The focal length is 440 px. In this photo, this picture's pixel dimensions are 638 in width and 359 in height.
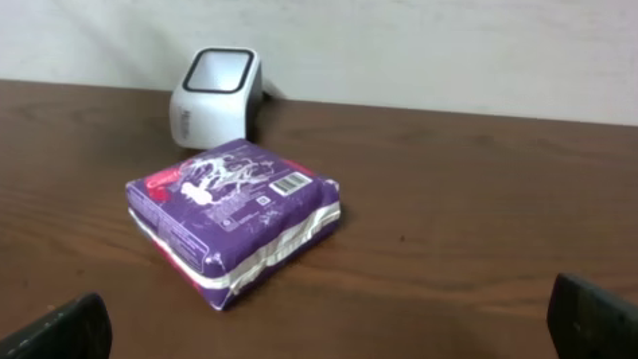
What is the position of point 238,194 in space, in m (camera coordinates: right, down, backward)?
(-0.059, 0.011, -0.320)

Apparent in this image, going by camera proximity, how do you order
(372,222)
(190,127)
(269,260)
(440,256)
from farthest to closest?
(190,127) → (372,222) → (440,256) → (269,260)

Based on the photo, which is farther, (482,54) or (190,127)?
(482,54)

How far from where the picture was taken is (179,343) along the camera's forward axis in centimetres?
28.5

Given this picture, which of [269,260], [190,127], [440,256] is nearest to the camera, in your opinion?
[269,260]

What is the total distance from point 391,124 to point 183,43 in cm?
30.9

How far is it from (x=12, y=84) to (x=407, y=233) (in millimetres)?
656

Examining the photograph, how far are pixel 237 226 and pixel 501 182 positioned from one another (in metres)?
0.287

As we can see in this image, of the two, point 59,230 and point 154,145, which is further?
point 154,145

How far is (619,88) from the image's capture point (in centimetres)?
53.5

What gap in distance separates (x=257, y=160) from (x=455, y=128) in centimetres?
29.9

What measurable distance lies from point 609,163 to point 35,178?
615mm

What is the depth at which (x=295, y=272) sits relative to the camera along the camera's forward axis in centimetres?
33.9

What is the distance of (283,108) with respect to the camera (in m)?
0.598

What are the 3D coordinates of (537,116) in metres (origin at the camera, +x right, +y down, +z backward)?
(0.289, -0.084, -0.572)

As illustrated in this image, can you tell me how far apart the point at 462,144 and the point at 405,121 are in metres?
0.082

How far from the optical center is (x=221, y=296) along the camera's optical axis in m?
0.294

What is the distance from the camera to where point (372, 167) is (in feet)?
1.541

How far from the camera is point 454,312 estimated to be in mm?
308

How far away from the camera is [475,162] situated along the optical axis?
0.482 meters

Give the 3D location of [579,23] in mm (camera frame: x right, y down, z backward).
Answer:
(306, -184, -504)

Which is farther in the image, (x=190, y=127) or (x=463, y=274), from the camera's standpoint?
(x=190, y=127)

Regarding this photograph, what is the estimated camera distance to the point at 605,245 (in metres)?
0.367
